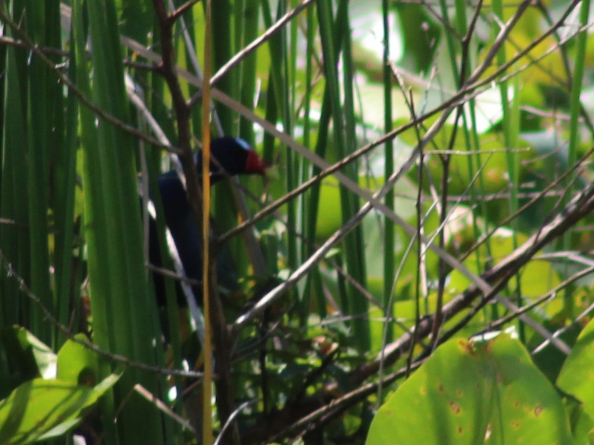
**Question:** Which is the far one, the bird or the spot at (153, 348)? Reply in plain English.
**Answer:** Seen from the camera, of the bird and the spot at (153, 348) the further one is the bird.

**Question:** I want to know how far the spot at (9, 206) is from the camera. Use cm. No need to be exact. Reply in plain English.
**Answer:** In camera coordinates, the spot at (9, 206) has a depth of 107 centimeters.

**Question:** Determine whether the spot at (40, 94) or the spot at (184, 236) is closer to the camera. Reply in plain English.
**Answer:** In the comparison between the spot at (40, 94) and the spot at (184, 236), the closer to the camera is the spot at (40, 94).

**Question:** Distance, the bird at (183, 212) to the spot at (40, 94) (cm)? No need to be exact. Reply in plain English.
**Answer:** Going straight from the bird at (183, 212) to the spot at (40, 94) covers 56 centimeters.

**Question:** Give the 3D distance separating the spot at (184, 236) and the spot at (9, 206). Use cm. No need to be exact. Reply in plain English.
**Answer:** The spot at (184, 236) and the spot at (9, 206) sit about 49 centimeters from each other.

